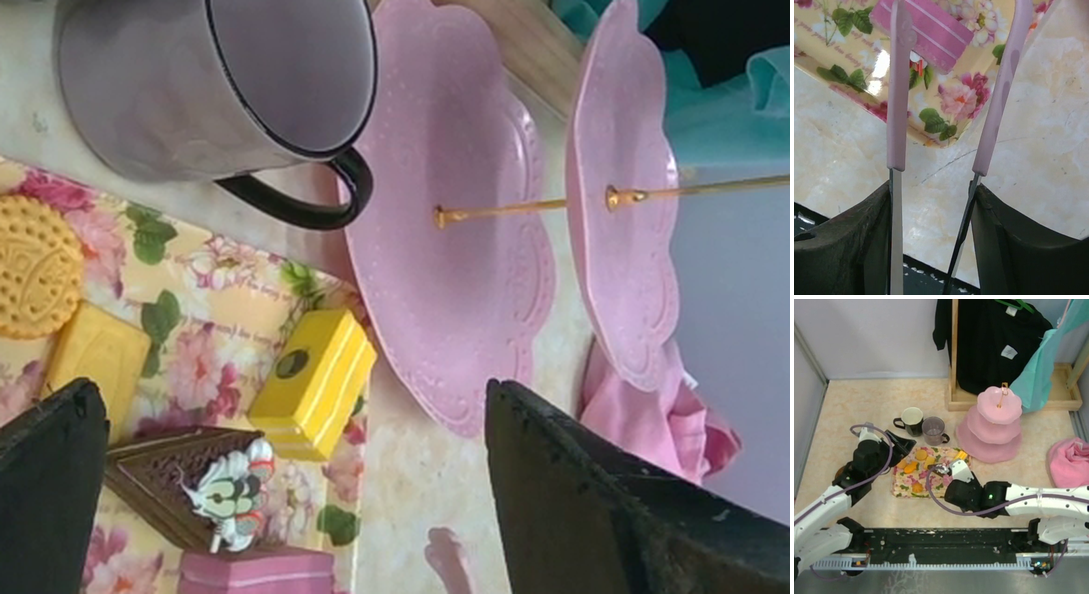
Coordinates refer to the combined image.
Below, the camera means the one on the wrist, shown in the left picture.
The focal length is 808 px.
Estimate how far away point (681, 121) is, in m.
0.537
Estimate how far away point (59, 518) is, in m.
0.119
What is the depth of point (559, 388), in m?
0.626
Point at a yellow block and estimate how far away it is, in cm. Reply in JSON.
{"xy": [314, 382], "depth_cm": 35.1}
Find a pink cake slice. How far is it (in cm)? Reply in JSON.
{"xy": [253, 593], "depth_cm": 31.3}
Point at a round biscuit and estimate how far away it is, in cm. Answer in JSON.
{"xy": [15, 263], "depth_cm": 26.4}
